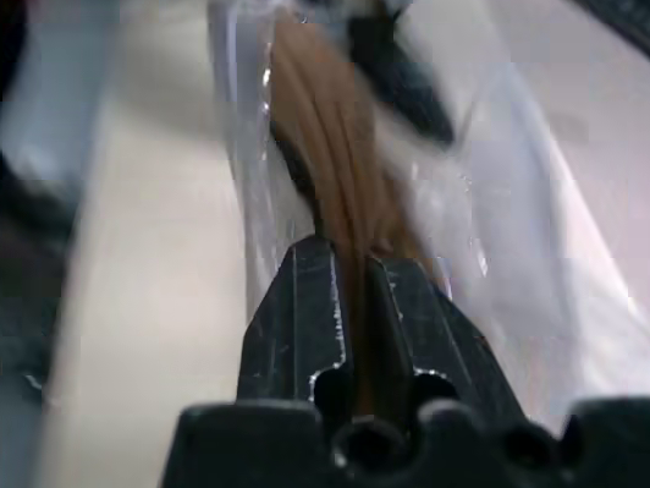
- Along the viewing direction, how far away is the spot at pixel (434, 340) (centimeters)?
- About 6.9 cm.
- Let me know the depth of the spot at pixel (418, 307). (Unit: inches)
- About 2.9 in from the camera.
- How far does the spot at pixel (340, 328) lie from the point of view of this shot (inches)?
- Looks like 2.7 in.
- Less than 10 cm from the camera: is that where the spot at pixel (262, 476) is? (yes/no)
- Yes
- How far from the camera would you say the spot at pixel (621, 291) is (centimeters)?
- Its depth is about 34.8 cm.
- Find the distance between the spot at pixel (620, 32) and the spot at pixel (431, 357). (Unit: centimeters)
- Around 70.7 cm, point to point.
